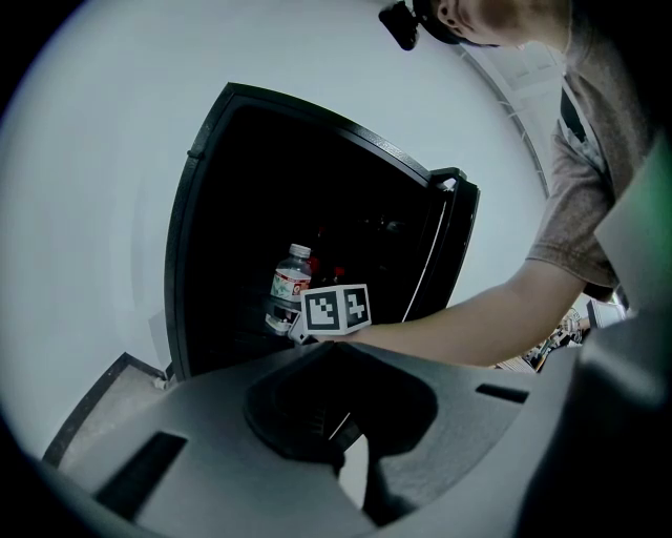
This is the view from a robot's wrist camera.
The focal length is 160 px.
The surface at [292, 314] lies at roughly 25.4 cm from the camera.
The image puts the surface at [474, 203] at a depth of 18.6 cm.
In this photo, of the surface at [460, 140] and the surface at [336, 327], the more distant one is the surface at [460, 140].
Checking the surface at [431, 153] against the surface at [343, 304], the farther from the camera turns out to be the surface at [431, 153].
The actual distance between the surface at [431, 153] and the surface at [460, 140] is close to 24.5 cm.
